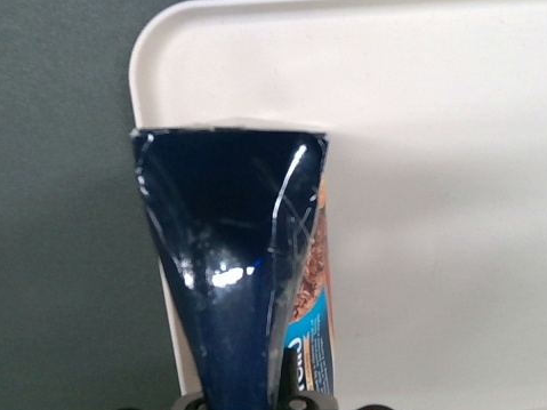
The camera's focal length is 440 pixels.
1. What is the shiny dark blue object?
A glossy dark blue package
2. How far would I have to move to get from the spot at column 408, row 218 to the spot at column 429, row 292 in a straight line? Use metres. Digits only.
0.039
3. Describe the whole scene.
A shiny dark blue package stands over the left part of a white tray with rounded corners, and its side shows a brown food picture and a bright blue area with white lettering. The tray rests on a dark grey-green surface, and parts of a dark gripper are visible at the bottom edge.
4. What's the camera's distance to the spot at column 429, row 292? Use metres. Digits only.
0.205
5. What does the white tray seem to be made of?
Probably plastic
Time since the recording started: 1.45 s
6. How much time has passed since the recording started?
1.45 s
